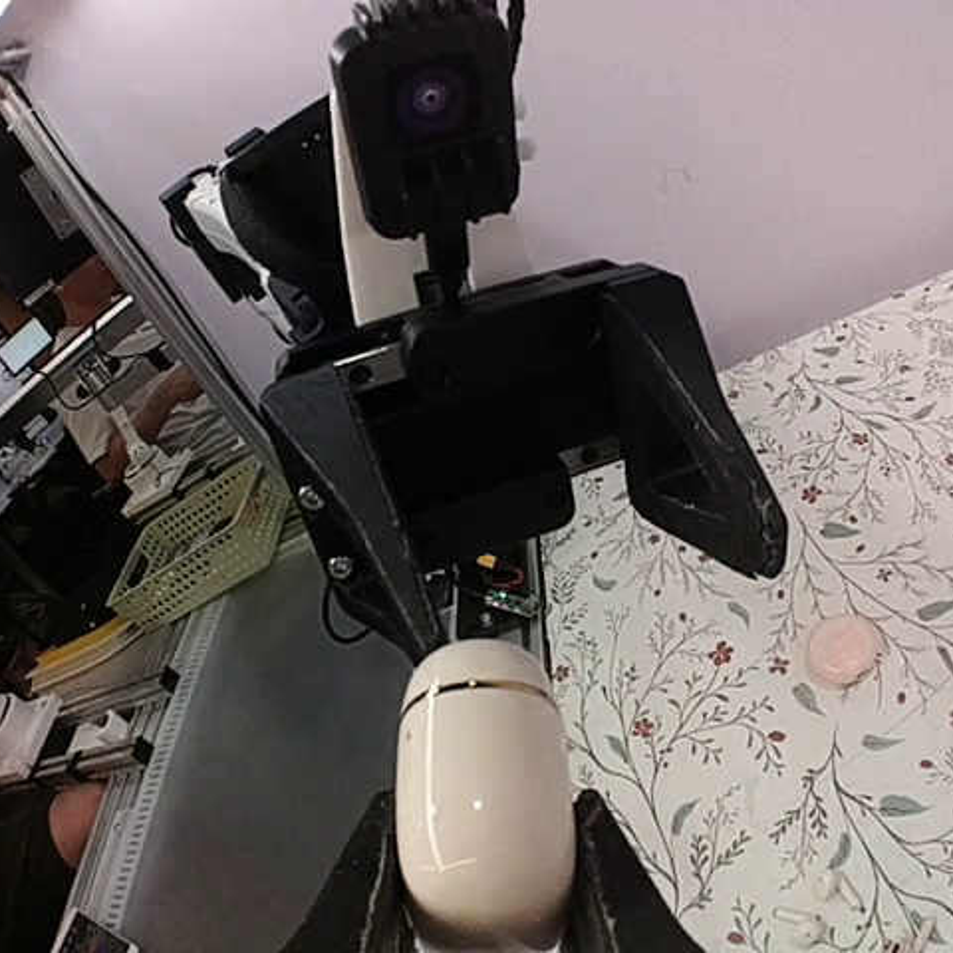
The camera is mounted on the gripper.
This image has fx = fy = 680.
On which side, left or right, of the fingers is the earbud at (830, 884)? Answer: right
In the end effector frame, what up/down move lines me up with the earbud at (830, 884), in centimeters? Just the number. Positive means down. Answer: 24.2
